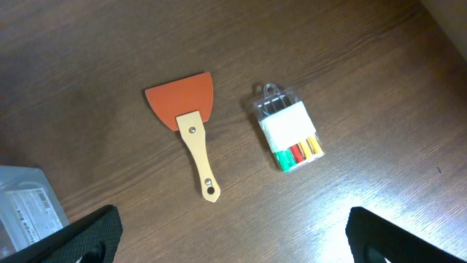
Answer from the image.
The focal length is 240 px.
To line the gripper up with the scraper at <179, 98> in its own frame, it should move 0.078m left and 0.030m down.
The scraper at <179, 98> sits 0.275m from the gripper's fingertips.
